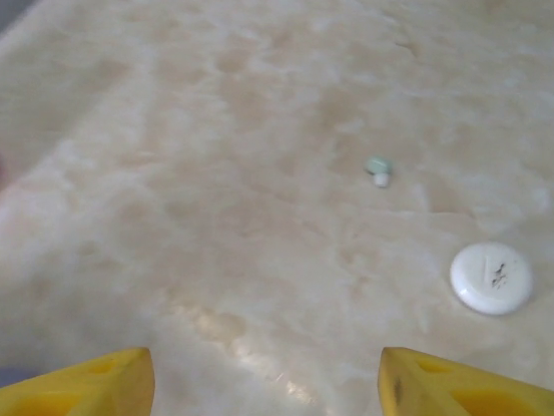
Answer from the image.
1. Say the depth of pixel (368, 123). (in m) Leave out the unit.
0.355
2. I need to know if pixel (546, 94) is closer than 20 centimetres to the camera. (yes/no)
no
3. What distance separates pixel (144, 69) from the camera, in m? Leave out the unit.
0.445
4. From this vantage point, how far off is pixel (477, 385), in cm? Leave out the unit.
7.1
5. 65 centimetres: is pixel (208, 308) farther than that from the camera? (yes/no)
no
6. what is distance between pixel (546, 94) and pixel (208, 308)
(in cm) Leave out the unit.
32.8
